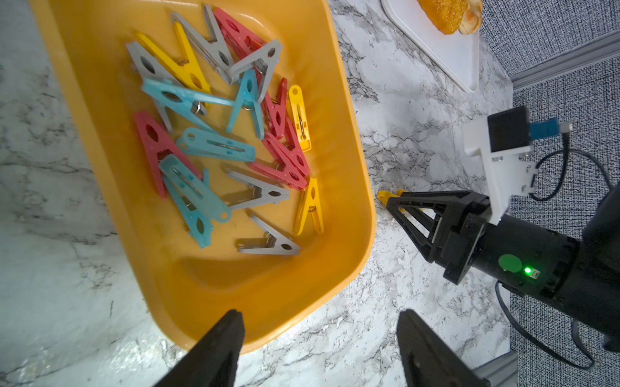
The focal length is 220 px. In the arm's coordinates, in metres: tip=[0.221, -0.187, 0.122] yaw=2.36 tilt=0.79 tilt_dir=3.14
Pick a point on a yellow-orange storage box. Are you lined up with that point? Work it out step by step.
Yellow-orange storage box: at (268, 301)
Going straight down, the gripper lands at: (241, 267)
Offset right in the image ≈ 0.011 m
Offset up in the image ≈ -0.019 m
Image right, in the arm's axes = (cos(yaw), sin(yaw)) = (cos(2.36), sin(2.36)) = (-0.710, 0.704)
Image up, in the arm's axes = (-sin(yaw), cos(yaw)) = (-0.704, -0.710)
Move = offset right × image right + offset up × image up = 0.011 × (-0.710, 0.704) + (-0.019) × (-0.704, -0.710) = (0.006, 0.021) m
Goal = tip + move = (0.221, -0.187) + (0.006, 0.021) = (0.227, -0.166) m
Length of the move = √(0.006² + 0.021²) = 0.022 m
Lined up (within 0.02 m)? 0.022 ≥ 0.02, so no
